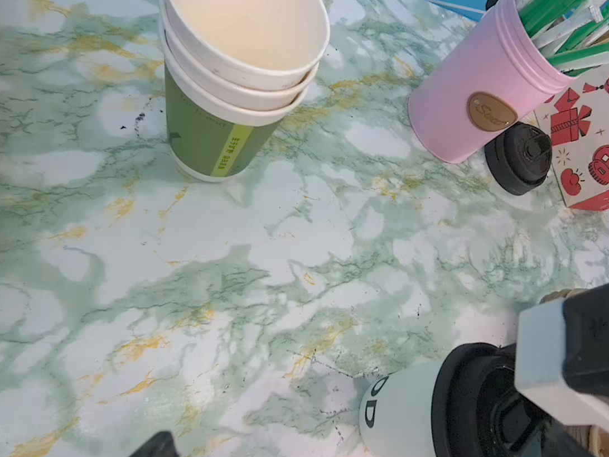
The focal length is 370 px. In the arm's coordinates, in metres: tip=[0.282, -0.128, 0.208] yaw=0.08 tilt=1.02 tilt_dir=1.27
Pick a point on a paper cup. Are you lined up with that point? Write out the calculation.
Paper cup: at (218, 134)
Spot straight below the gripper: (201, 437)
Gap right in the picture ≈ -0.032 m, ignoring height (the point only appears right of the landing spot because of the viewpoint)
Gap up in the picture ≈ 0.162 m
Picture right, in the arm's axes = (cos(yaw), sin(yaw)) = (cos(0.08), sin(0.08)) = (0.997, 0.080)
Picture up, in the arm's axes = (-sin(yaw), cos(yaw)) = (-0.080, 0.997)
Move = gap right * picture right + gap up * picture up = -0.032 * (0.997, 0.080) + 0.162 * (-0.080, 0.997) = (-0.045, 0.159) m
Goal = tip + move = (0.282, -0.128) + (-0.045, 0.159) = (0.237, 0.031) m
Length of the move = sqrt((-0.045)^2 + 0.159^2) = 0.165 m
Lined up (within 0.02 m)? 0.165 >= 0.02, so no
